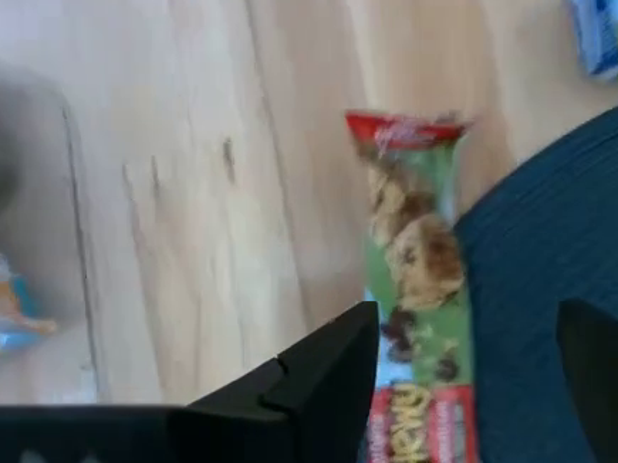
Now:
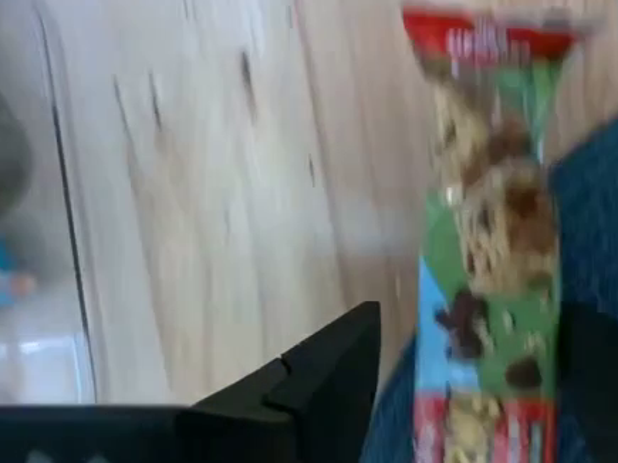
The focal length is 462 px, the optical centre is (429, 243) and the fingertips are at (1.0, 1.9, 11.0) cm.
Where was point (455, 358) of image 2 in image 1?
[395, 360]
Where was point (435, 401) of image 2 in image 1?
[383, 395]
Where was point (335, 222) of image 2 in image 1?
[298, 265]
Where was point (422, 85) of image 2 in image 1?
[359, 164]
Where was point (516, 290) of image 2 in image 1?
[435, 306]
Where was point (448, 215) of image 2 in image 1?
[381, 255]
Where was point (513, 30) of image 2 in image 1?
[420, 126]
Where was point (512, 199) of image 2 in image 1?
[427, 241]
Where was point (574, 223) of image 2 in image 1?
[476, 260]
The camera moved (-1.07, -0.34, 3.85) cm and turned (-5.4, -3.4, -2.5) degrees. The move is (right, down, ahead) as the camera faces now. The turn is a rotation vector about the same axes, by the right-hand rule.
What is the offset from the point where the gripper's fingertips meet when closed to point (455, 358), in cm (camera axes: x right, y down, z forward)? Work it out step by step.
Same point in image 1: (395, 360)
Lens distortion: small
With the camera's turn undone = (395, 360) rotated by (5.4, 3.4, 2.5) degrees = (419, 313)
Parallax in y = 313 - 358 = -45 px
Pixels from centre = 313 - 243 = 70 px
Depth = (focal length * move down - pixels from centre * move ahead) / parallax = (462 * (-0.34) - 70 * 3.85) / (-45) = (-157.08 - 269.5) / (-45) = -426.58 / (-45) = 9.5 cm
Right of the camera = (x - centre x) * depth / focal length = (455 - 429) * 9.5 / 462 = 0.5 cm
Down from the camera = (y - centre y) * depth / focal length = (358 - 243) * 9.5 / 462 = 2.4 cm
From the fingertips = (right, down, depth) - fingertips = (0.5, 2.4, 9.5) - (1.0, 1.9, 11.0) = (-0.5, 0.5, -1.5) cm
Would the fingertips close on that exact spot? yes
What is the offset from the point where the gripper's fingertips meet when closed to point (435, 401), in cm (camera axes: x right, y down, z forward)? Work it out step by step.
Same point in image 1: (383, 395)
Lens distortion: small
With the camera's turn undone = (383, 395) rotated by (5.4, 3.4, 2.5) degrees = (406, 346)
Parallax in y = 346 - 401 = -55 px
Pixels from centre = 346 - 243 = 103 px
Depth = (focal length * move down - pixels from centre * move ahead) / parallax = (462 * (-0.34) - 103 * 3.85) / (-55) = (-157.08 - 396.55) / (-55) = -553.63 / (-55) = 10.1 cm
Right of the camera = (x - centre x) * depth / focal length = (435 - 429) * 10.1 / 462 = 0.1 cm
Down from the camera = (y - centre y) * depth / focal length = (401 - 243) * 10.1 / 462 = 3.5 cm
From the fingertips = (right, down, depth) - fingertips = (0.1, 3.5, 10.1) - (1.0, 1.9, 11.0) = (-0.9, 1.6, -0.9) cm
Would the fingertips close on that exact spot? maybe
